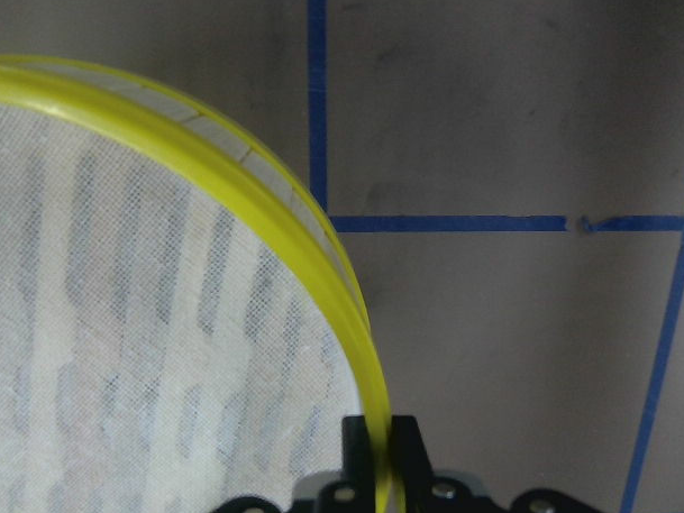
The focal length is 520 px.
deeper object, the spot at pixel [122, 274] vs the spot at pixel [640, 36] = spot at pixel [640, 36]
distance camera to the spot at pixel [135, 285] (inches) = 7
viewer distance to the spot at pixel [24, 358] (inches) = 7
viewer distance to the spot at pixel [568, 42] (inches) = 11
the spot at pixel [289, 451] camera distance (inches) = 8
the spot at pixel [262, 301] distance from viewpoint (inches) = 7
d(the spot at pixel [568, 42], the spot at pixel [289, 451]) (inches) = 10
